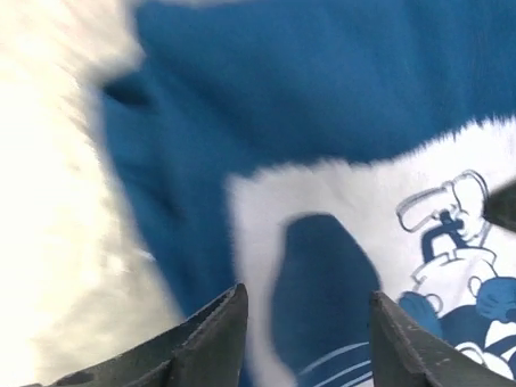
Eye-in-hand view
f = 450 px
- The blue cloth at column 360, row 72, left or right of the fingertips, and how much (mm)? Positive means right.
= +21
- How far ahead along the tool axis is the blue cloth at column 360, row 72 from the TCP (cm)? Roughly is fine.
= 10
